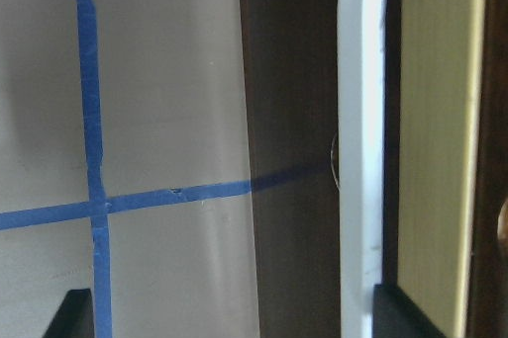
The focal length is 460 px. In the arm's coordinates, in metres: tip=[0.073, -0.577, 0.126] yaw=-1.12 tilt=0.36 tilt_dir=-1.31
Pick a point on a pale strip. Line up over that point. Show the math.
Pale strip: at (439, 90)
Spot straight below the gripper: (135, 184)
Gap right in the picture ~ 0.071 m
Gap up in the picture ~ 0.070 m
Picture right, in the arm's axes = (cos(yaw), sin(yaw)) = (cos(-1.12), sin(-1.12)) = (0.436, -0.900)
Picture up, in the arm's axes = (-sin(yaw), cos(yaw)) = (0.900, 0.436)
Move = gap right * picture right + gap up * picture up = 0.071 * (0.436, -0.900) + 0.070 * (0.900, 0.436) = (0.094, -0.033) m
Goal = tip + move = (0.073, -0.577) + (0.094, -0.033) = (0.167, -0.610) m
Distance to move = sqrt(0.094**2 + (-0.033)**2) = 0.100 m
Lined up to begin with (within 0.02 m)? 0.100 >= 0.02, so no
